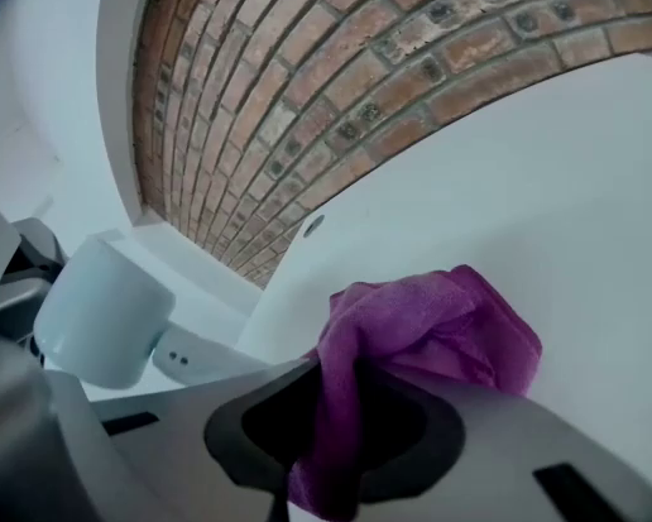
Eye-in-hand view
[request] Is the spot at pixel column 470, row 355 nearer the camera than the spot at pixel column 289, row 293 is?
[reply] yes
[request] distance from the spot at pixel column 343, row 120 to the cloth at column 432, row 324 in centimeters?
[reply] 36.7 cm
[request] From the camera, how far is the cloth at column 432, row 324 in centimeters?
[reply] 9.7 cm
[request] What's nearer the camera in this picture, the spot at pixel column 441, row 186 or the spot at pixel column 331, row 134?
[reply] the spot at pixel column 441, row 186
